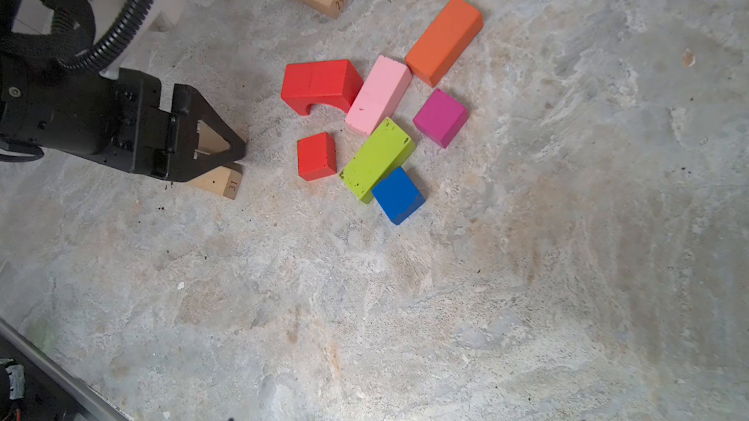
Direction check: does moving the red block near 327,82 to the magenta cube near 443,114 mean going left or right in the image?
Answer:
Right
Can you confirm whether the red block near 327,82 is narrower than 57 mm?
Answer:
Yep
With the gripper camera view in mind, would the magenta cube near 443,114 be narrower than 20 mm?
Answer:
Nope
What 3D move in camera directions (left/right, up/down, forward/back) takes the blue cube near 399,197 to the position of the red block near 327,82? I need it in mm.
Answer:
Left: 59 mm, up: 92 mm and forward: 22 mm
